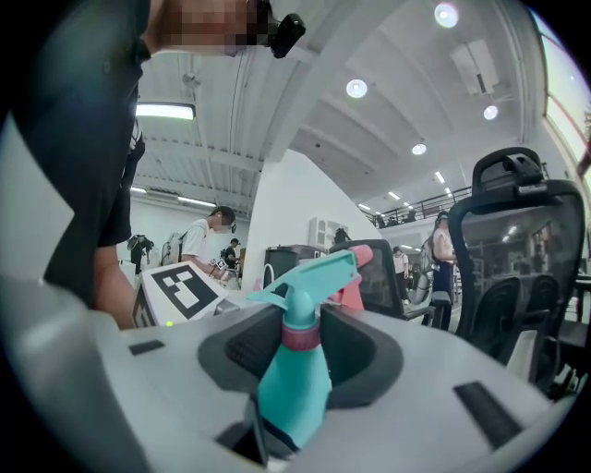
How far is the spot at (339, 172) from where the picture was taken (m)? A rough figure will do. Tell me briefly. Seen from the camera, the spot at (339, 172) lies at a depth of 5.36 m.
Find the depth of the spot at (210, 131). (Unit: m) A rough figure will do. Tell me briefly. The spot at (210, 131) has a depth from the camera of 1.62 m.
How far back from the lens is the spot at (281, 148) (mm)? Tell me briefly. The spot at (281, 148) is at a depth of 1732 mm.
